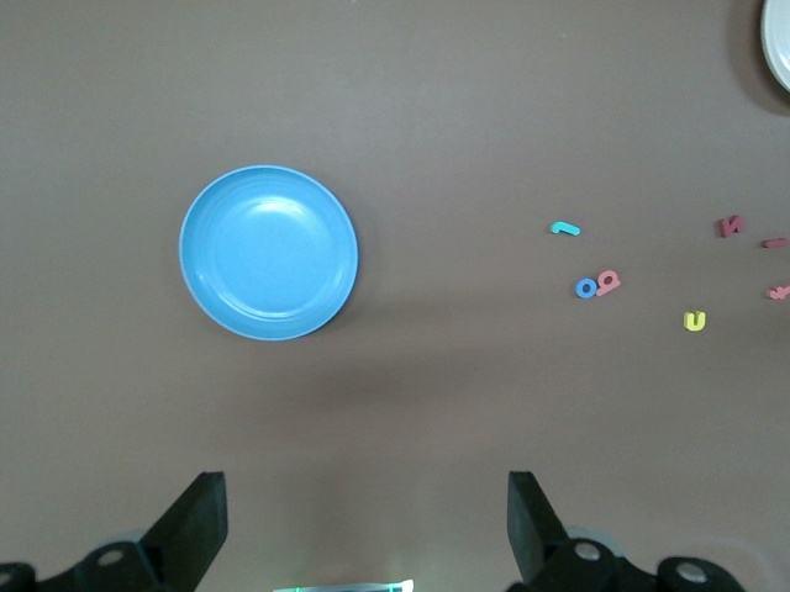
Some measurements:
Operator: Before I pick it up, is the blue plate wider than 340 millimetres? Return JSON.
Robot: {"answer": false}
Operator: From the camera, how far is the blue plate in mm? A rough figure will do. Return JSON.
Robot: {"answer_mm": 550}
